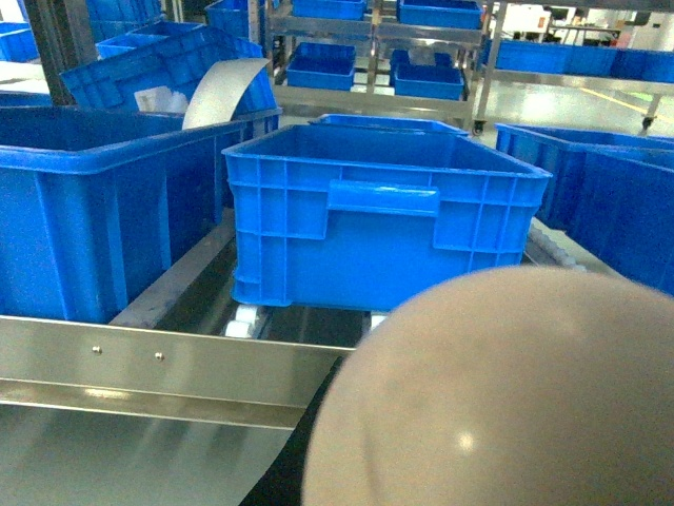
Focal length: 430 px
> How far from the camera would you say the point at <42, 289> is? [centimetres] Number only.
38.6
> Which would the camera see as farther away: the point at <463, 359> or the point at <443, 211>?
point at <443, 211>
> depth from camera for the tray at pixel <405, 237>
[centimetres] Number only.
43.5
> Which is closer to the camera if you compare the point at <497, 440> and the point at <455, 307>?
point at <497, 440>
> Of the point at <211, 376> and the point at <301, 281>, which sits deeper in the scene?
point at <301, 281>
